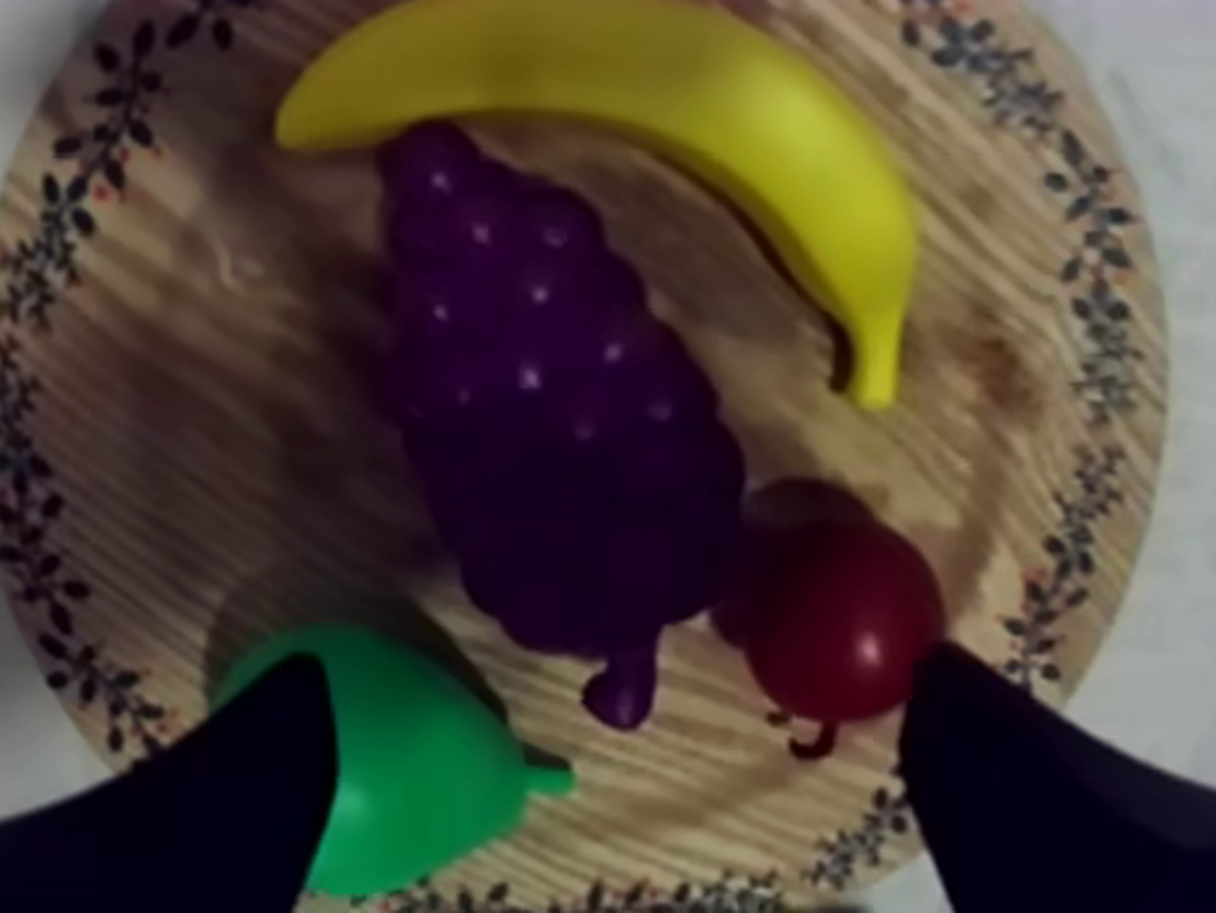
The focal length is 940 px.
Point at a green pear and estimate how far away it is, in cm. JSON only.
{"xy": [406, 753], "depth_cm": 19.1}
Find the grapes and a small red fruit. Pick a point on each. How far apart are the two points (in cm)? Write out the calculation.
Grapes: at (552, 438), depth ≈ 18.1 cm
Small red fruit: at (836, 608), depth ≈ 20.5 cm
Offset in the image plane ≈ 7.3 cm
Depth offset = 20.5 − 18.1 = 2.4 cm
Straight-line distance = √(offset in the image plane² + depth offset²) = √(7.3² + 2.4²) = 7.7 cm
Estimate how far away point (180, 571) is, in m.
0.23
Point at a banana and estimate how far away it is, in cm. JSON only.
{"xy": [685, 110], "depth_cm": 17.9}
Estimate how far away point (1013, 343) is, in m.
0.23
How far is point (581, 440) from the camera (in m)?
0.18
